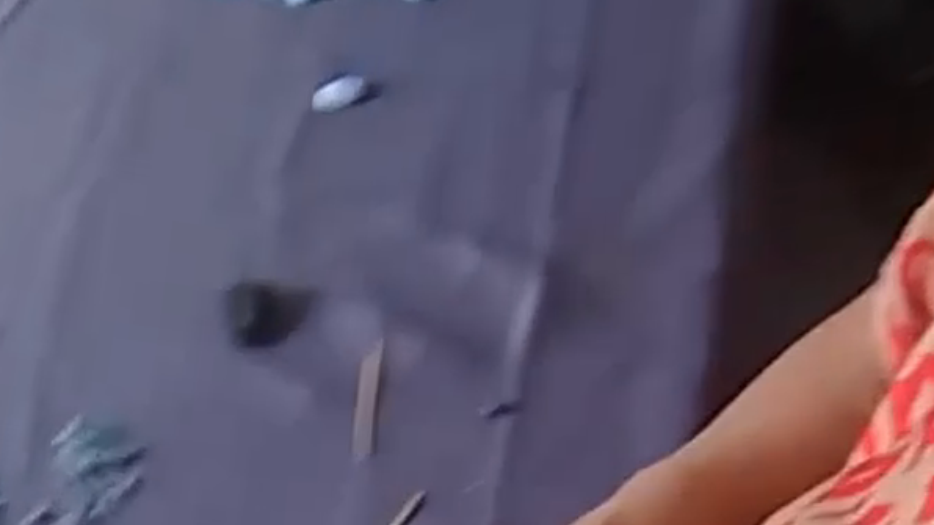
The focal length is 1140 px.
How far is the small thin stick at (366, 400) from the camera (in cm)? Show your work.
Endpoints: (374, 341), (360, 462)
Actual size ≈ 5.6 cm
Size in the image = √((374 − 360)² + (462 − 341)²) = 122 px
Depth = focal length × actual size ÷ size in the image = 1140 × 5.6 ÷ 122 = 52.3 cm
